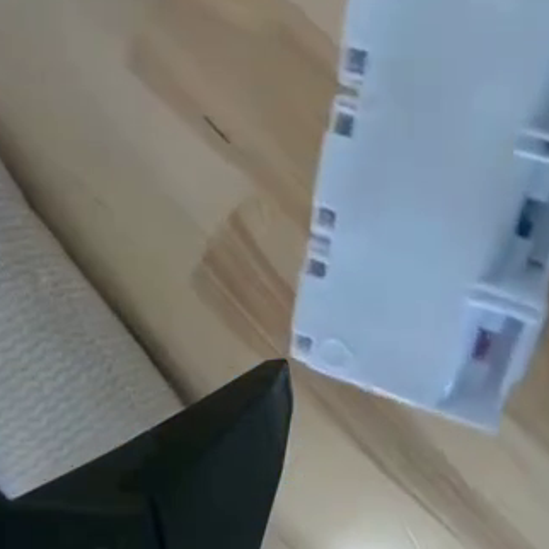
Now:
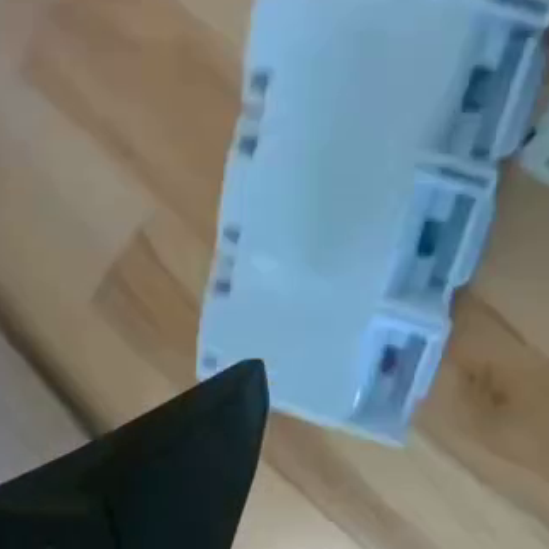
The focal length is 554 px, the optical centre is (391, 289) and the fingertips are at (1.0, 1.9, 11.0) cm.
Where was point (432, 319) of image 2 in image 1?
[528, 303]
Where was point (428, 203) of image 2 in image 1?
[528, 182]
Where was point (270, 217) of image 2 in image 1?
[358, 198]
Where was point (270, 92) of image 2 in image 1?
[367, 73]
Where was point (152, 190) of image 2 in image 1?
[246, 173]
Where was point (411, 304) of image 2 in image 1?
[507, 287]
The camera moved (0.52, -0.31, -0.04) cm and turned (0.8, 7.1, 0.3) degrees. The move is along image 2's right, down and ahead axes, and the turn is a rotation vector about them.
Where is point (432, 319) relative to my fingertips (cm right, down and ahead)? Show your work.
In image 1: (528, 303)
Lens distortion: small
With the camera's turn undone = (528, 303) rotated by (-0.8, -7.1, -0.3) degrees = (457, 310)
Shift in x = 457 - 432 = 25 px
Pixels from centre = 457 - 391 = 66 px
Depth = (focal length * move right - pixels from centre * move ahead) / shift = (554 * 0.52 - 66 * (-0.04)) / 25 = (288.08 - (-2.64)) / 25 = 290.72 / 25 = 11.6 cm
Right of the camera = (x - centre x) * depth / focal length = (432 - 391) * 11.6 / 554 = 0.9 cm
Down from the camera = (y - centre y) * depth / focal length = (319 - 289) * 11.6 / 554 = 0.6 cm
Offset = (right, down, depth) - fingertips = (0.9, 0.6, 11.6) - (1.0, 1.9, 11.0) = (-0.1, -1.3, 0.6) cm
Between the fingers? maybe
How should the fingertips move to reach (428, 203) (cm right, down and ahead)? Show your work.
In image 1: (528, 182)
Lens distortion: small
With the camera's turn undone = (528, 182) rotated by (-0.8, -7.1, -0.3) degrees = (456, 192)
Shift in x = 456 - 428 = 28 px
Pixels from centre = 456 - 391 = 65 px
Depth = (focal length * move right - pixels from centre * move ahead) / shift = (554 * 0.52 - 65 * (-0.04)) / 28 = (288.08 - (-2.6)) / 28 = 290.68 / 28 = 10.4 cm
Right of the camera = (x - centre x) * depth / focal length = (428 - 391) * 10.4 / 554 = 0.7 cm
Down from the camera = (y - centre y) * depth / focal length = (203 - 289) * 10.4 / 554 = -1.6 cm
Offset = (right, down, depth) - fingertips = (0.7, -1.6, 10.4) - (1.0, 1.9, 11.0) = (-0.3, -3.5, -0.6) cm
Between the fingers? no
